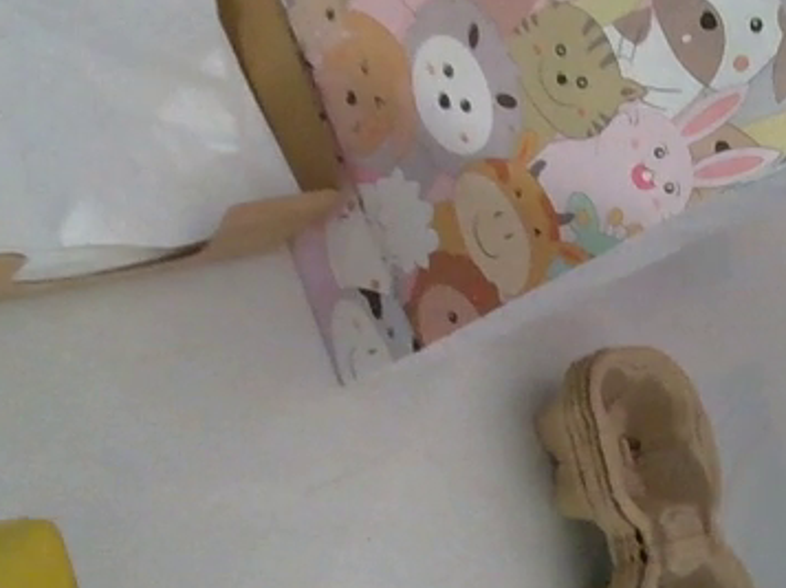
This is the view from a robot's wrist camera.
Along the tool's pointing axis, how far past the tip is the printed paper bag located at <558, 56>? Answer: 24.9 centimeters
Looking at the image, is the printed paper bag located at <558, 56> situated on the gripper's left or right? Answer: right
